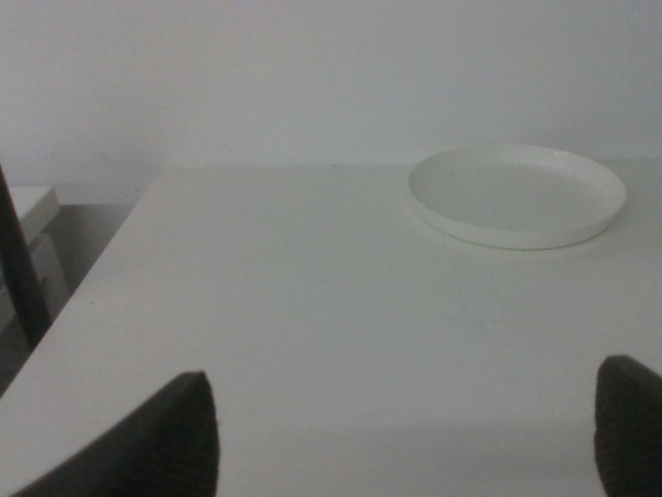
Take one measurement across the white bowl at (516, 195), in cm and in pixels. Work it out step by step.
Physical size ≈ 18.0 cm
Edge pixels: (413, 198), (626, 198)
Size in the image = 626 - 413 = 213 px
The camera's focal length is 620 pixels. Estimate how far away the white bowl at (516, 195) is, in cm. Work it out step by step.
Depth = focal length * physical size / size in the image = 620 * 18.0 / 213 = 52.4 cm
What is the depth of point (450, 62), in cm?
59.0
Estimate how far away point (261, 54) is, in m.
0.583
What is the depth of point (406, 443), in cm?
31.7
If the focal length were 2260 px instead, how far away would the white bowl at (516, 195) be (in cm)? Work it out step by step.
Depth = focal length * physical size / size in the image = 2260 * 18.0 / 213 = 191.0 cm
